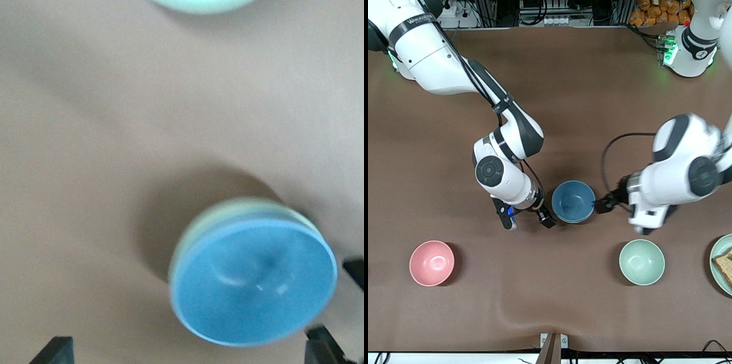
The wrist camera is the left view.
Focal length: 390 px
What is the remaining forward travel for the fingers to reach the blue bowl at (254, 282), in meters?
Approximately 0.203 meters.
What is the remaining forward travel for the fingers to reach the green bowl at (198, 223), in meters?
Approximately 0.169 meters.
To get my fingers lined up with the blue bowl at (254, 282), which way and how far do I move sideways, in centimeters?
Right 4.7 centimeters.
